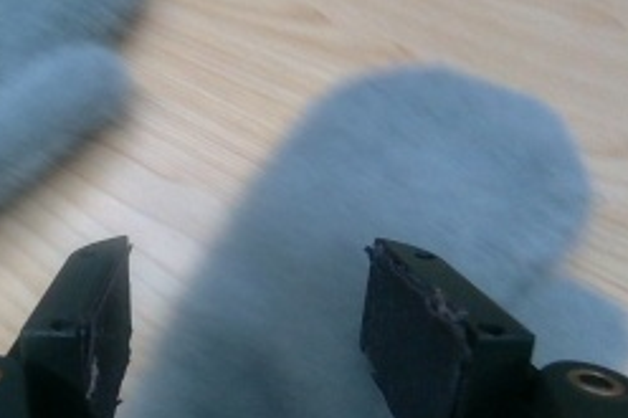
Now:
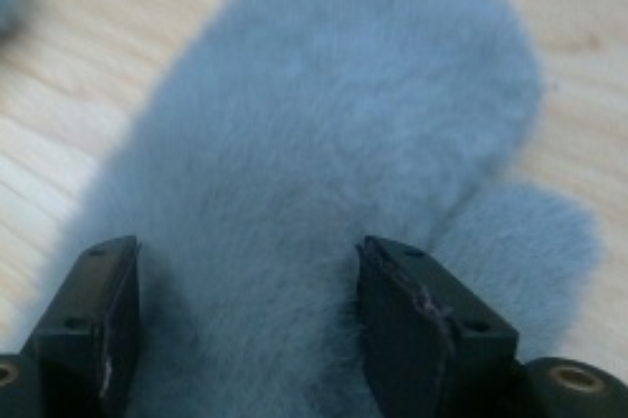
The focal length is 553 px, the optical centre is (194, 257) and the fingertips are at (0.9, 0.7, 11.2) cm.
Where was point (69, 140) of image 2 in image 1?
[169, 222]
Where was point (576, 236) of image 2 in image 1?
[616, 329]
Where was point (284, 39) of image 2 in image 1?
[362, 152]
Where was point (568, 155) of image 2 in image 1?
[612, 254]
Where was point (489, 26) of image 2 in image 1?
[543, 143]
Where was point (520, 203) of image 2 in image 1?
[567, 298]
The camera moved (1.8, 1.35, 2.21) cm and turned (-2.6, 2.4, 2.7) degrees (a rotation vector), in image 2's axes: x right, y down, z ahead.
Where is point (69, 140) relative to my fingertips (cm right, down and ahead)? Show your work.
Same point in image 1: (169, 222)
Lens distortion: small
Corrected for the turn = (169, 222) rotated by (2.6, -2.4, -2.7) degrees = (143, 198)
Disparity in x = 143 - 69 = 74 px
Pixels from centre = 143 - 194 = -51 px
Depth = (focal length * move right - pixels from centre * move ahead) / disparity = (553 * 1.8 - (-51) * 2.21) / 74 = (995.4 - (-112.71)) / 74 = 1108.11 / 74 = 15.0 cm
Right of the camera = (x - centre x) * depth / focal length = (69 - 194) * 15.0 / 553 = -3.4 cm
Down from the camera = (y - centre y) * depth / focal length = (140 - 257) * 15.0 / 553 = -3.2 cm
From the fingertips = (right, down, depth) - fingertips = (-3.4, -3.2, 15.0) - (0.9, 0.7, 11.2) = (-4.3, -3.9, 3.8) cm
Between the fingers? no
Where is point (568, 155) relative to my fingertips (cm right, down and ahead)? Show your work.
Same point in image 1: (612, 254)
Lens distortion: small
Corrected for the turn = (612, 254) rotated by (2.6, -2.4, -2.7) degrees = (576, 211)
Disparity in y = 211 - 155 = 56 px
Pixels from centre = 211 - 257 = -46 px
Depth = (focal length * move down - pixels from centre * move ahead) / disparity = (553 * 1.35 - (-46) * 2.21) / 56 = (746.55 - (-101.66)) / 56 = 848.21 / 56 = 15.1 cm
Right of the camera = (x - centre x) * depth / focal length = (568 - 194) * 15.1 / 553 = 10.2 cm
Down from the camera = (y - centre y) * depth / focal length = (155 - 257) * 15.1 / 553 = -2.8 cm
From the fingertips = (right, down, depth) - fingertips = (10.2, -2.8, 15.1) - (0.9, 0.7, 11.2) = (9.3, -3.5, 3.9) cm
Between the fingers? no
